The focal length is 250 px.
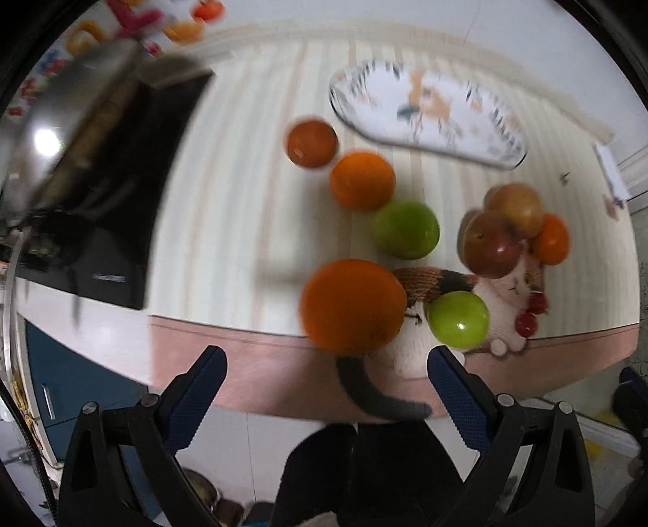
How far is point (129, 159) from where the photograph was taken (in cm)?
27.2

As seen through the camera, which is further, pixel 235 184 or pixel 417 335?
pixel 235 184

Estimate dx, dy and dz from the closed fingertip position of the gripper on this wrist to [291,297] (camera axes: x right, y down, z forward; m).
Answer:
(-0.034, -0.013, 0.112)

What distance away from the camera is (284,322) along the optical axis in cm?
23.9

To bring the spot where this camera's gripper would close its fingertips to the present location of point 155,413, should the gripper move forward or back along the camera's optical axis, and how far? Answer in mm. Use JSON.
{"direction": "back", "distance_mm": 72}

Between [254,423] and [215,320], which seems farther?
[254,423]

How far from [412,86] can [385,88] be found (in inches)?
1.70

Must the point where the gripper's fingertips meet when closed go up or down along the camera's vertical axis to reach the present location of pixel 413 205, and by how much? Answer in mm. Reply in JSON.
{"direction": "up", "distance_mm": 96}

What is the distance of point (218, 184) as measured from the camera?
0.26 m

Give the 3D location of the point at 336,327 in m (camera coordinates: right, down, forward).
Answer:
(0.007, 0.036, 0.168)

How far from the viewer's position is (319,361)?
232 mm

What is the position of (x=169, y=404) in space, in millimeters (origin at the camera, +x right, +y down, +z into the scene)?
(-54, 44, 64)

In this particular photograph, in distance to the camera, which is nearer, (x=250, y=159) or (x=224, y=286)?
(x=224, y=286)

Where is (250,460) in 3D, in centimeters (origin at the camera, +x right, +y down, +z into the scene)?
(-35.7, 88.5, 90.3)

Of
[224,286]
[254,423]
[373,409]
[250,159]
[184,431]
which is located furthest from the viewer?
[254,423]

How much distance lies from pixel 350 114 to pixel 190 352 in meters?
0.34

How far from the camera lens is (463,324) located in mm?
179

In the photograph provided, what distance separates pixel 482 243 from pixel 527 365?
0.617ft

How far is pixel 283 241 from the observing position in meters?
0.25

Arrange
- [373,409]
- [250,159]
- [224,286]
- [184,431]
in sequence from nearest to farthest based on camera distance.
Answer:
[184,431] → [373,409] → [224,286] → [250,159]

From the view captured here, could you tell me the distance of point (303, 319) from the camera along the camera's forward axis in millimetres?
175

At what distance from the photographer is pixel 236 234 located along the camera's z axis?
0.833 feet

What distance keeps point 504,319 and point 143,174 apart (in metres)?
0.51

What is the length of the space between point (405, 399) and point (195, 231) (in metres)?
0.29

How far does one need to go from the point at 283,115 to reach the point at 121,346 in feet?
1.23

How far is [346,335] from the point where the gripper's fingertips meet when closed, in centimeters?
4.1

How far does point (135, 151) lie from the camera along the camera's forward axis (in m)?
0.28
